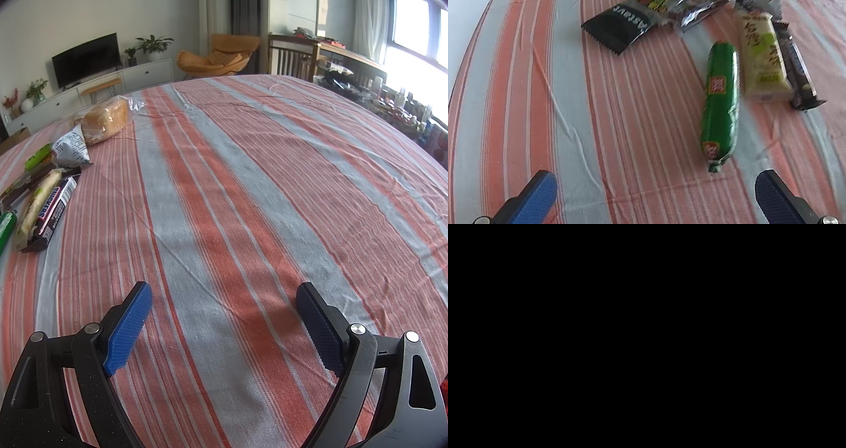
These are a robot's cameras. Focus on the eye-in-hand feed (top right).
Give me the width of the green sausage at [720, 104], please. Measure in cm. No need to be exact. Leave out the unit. 2
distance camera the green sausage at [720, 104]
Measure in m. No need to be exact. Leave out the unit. 0.14
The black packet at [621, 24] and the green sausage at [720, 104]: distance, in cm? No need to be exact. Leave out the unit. 10
